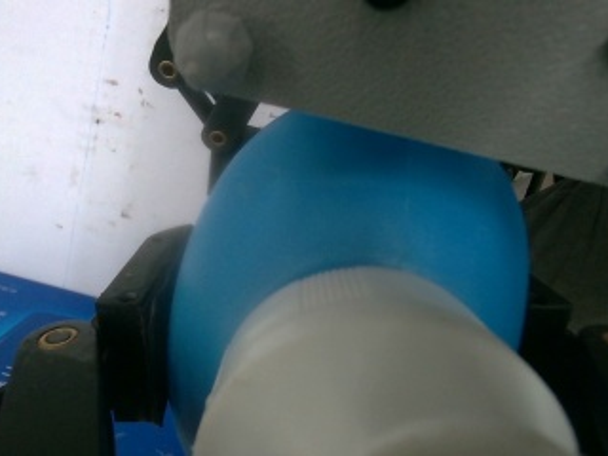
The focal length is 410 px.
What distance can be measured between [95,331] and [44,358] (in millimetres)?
12

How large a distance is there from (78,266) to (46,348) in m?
0.297

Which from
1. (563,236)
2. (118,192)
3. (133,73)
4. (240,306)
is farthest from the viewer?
(563,236)

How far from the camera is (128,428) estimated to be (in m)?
0.218

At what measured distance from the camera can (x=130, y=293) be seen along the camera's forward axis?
8.6 centimetres

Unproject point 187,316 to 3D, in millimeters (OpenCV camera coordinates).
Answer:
(-25, 19, 87)

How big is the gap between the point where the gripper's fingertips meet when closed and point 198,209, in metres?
0.231

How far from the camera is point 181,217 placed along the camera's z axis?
1.073 ft

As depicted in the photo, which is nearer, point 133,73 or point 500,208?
point 500,208

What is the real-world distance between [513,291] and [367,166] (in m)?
0.042

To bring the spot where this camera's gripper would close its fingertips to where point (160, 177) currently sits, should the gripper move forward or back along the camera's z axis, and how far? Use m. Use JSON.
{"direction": "forward", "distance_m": 0.206}

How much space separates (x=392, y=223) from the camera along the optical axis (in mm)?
79

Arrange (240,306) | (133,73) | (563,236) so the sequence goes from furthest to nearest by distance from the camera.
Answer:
(563,236) → (133,73) → (240,306)

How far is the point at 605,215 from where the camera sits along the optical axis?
0.435 m

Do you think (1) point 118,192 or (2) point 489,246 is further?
(1) point 118,192

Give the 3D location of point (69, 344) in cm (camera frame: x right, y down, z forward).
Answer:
(-4.6, 2.3, 7.6)

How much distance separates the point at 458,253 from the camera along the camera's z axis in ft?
0.272

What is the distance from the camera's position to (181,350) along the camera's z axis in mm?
88

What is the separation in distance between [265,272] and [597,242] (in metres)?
0.461

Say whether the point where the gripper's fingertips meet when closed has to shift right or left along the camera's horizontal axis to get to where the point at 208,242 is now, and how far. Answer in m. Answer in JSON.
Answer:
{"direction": "left", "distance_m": 0.021}

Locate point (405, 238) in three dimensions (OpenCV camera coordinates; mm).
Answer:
(19, 2, 79)

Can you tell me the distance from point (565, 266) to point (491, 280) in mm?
416

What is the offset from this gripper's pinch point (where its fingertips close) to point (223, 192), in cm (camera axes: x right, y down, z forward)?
(-1.8, -1.4, -2.4)

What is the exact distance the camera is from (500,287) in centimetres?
8.8

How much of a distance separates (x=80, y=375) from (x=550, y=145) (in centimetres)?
8.2

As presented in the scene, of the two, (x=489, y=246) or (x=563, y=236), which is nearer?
(x=489, y=246)

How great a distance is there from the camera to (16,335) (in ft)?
0.854
